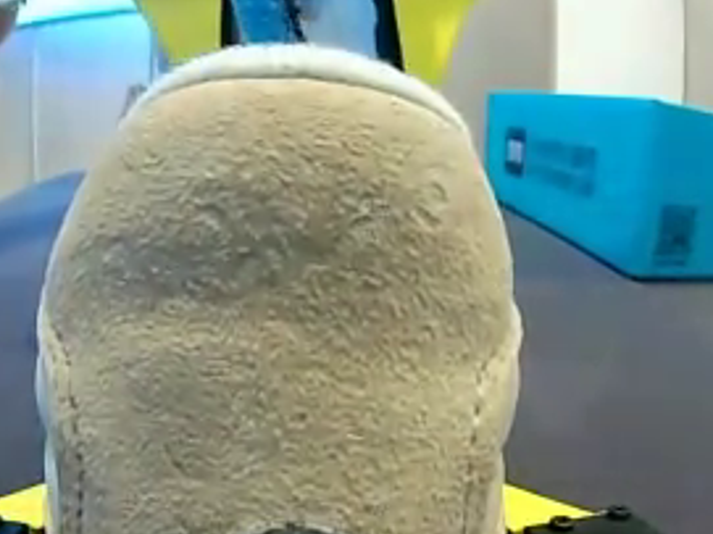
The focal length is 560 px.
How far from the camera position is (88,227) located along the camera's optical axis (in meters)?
0.07

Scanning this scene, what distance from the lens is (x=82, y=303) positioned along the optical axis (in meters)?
0.07

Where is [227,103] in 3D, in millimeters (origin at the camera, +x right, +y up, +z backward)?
(-17, 22, -71)

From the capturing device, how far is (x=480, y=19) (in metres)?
1.68

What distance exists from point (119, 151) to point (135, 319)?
0.02 metres

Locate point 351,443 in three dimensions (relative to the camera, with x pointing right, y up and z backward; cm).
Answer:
(0.0, -2.3, -7.0)

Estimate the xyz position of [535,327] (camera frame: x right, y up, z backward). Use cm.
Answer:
(10.4, -3.4, -30.8)

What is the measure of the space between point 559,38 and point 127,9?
54.74 inches

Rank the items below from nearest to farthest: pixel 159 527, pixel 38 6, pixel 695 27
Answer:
pixel 159 527
pixel 38 6
pixel 695 27

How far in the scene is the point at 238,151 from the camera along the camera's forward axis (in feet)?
0.23

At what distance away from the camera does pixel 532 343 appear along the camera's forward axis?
28.8cm

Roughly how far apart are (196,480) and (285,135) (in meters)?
0.05

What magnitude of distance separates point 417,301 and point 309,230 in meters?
0.02

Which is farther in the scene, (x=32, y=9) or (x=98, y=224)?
(x=32, y=9)

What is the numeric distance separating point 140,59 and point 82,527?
204.6 cm

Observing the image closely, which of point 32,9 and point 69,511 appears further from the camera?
point 32,9

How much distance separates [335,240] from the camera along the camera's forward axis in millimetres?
72

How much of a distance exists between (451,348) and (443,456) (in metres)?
0.01

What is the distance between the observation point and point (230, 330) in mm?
70

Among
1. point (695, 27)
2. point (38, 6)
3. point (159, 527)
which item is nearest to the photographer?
point (159, 527)

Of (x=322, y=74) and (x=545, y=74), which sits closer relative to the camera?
(x=322, y=74)

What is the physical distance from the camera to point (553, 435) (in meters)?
0.20

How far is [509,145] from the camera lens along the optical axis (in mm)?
641
